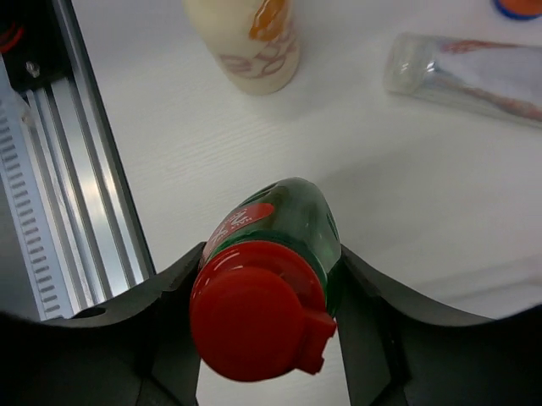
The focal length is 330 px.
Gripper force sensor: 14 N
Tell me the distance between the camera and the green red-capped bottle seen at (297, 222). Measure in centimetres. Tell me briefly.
10.7 cm from the camera.

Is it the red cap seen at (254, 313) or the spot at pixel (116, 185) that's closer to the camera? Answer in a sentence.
It's the red cap seen at (254, 313).

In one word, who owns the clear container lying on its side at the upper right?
Unknown

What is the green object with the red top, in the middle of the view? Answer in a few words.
A bottle

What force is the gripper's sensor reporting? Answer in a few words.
14 N

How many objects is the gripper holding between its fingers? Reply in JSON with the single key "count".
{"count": 1}

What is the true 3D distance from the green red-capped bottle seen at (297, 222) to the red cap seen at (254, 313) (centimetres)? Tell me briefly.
4.0 cm or so.

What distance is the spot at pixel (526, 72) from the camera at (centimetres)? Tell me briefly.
Roughly 27.4 cm from the viewpoint.

